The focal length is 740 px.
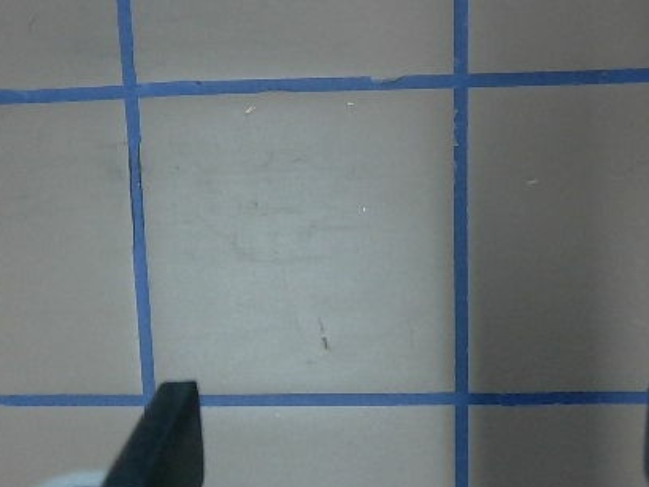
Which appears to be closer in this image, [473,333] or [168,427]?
[168,427]

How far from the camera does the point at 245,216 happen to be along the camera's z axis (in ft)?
1.817

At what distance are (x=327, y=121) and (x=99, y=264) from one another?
204 millimetres

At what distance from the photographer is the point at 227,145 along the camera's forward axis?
54.6 centimetres

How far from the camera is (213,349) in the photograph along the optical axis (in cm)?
57.5

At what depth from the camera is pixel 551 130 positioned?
0.518 m

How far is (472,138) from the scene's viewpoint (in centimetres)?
52.5

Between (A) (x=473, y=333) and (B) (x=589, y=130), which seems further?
(A) (x=473, y=333)

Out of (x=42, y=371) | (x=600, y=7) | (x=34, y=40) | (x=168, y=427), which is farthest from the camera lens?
(x=42, y=371)

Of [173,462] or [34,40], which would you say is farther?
[34,40]

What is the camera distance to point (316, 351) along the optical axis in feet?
1.858

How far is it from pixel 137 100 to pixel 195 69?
50 mm

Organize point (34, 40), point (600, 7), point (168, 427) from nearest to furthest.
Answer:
point (168, 427) < point (600, 7) < point (34, 40)

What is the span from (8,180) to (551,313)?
1.365ft

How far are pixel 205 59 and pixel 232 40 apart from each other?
0.024 meters

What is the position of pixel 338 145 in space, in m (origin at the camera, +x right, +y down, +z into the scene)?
(0.010, -0.071, 0.537)

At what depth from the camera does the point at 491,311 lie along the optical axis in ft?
1.792

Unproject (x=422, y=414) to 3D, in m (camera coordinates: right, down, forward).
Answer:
(0.075, 0.130, 0.566)

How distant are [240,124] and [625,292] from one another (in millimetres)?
307

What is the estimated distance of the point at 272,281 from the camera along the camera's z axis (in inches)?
22.07

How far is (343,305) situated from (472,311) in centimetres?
9.6

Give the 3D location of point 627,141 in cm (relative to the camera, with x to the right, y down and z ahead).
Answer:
(21.6, -7.2, 51.4)

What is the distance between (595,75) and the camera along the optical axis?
508 mm
